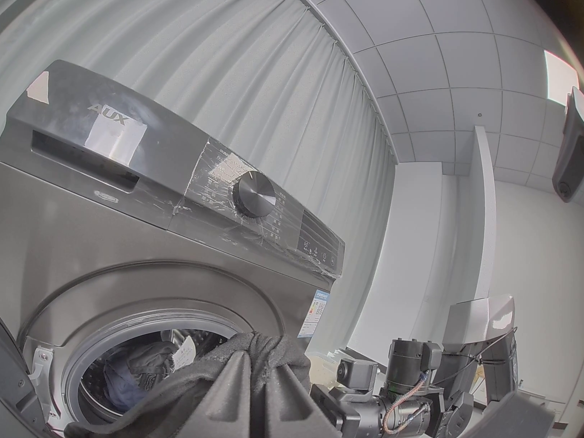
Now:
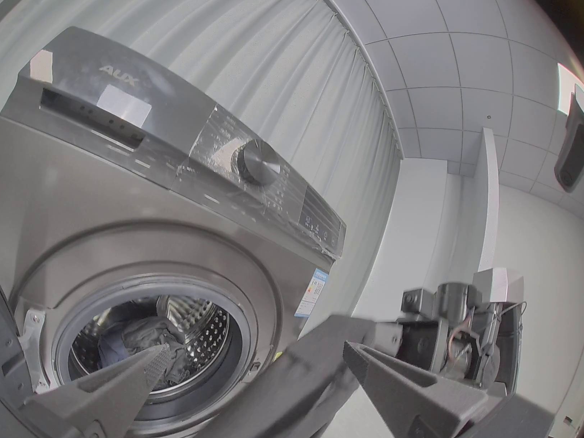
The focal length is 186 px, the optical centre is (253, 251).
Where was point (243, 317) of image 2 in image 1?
hidden
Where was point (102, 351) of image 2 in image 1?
[108, 376]
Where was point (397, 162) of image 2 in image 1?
[392, 167]
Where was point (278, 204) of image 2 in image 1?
[275, 233]
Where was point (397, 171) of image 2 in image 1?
[393, 176]
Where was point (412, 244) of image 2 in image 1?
[412, 248]
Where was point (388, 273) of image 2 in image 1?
[391, 279]
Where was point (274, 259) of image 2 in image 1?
[275, 286]
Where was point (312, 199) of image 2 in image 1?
[309, 223]
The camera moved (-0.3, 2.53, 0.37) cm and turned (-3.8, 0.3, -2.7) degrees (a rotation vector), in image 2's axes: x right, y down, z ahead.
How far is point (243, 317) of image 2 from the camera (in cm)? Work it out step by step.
Match in image 1: hidden, so can't triangulate
Estimated depth ≈ 29.4 cm
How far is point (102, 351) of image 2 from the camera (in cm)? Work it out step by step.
Match in image 1: (108, 376)
Lens distortion: too large to triangulate
Estimated depth ≈ 36.6 cm
